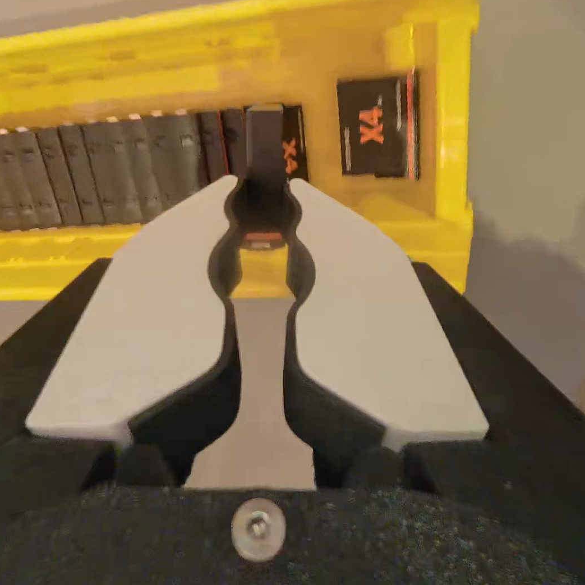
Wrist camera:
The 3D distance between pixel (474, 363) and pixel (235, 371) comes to 39 millimeters.
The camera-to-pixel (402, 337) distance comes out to 81 millimeters.
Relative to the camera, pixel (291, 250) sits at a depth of 101 millimeters.
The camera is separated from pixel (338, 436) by 74 millimeters.
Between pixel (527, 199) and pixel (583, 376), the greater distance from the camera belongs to pixel (583, 376).
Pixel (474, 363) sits 78 millimeters from the camera.
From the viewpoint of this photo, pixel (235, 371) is 79 millimeters away.
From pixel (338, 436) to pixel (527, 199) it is 223 millimeters.
